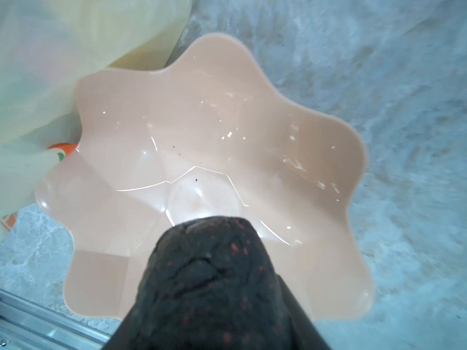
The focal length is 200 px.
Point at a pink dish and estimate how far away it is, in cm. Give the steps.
Location: (251, 121)
Opposite edges: (47, 175), (361, 177)
Apparent span = √((361 - 47)² + (177 - 175)²) = 314 px
Physical span ≈ 23.6 cm
Depth = focal length × physical span / apparent span = 200 × 23.6 / 314 = 15.0 cm
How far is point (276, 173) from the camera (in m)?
0.17
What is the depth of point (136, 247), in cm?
20.3
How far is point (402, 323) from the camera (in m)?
0.19
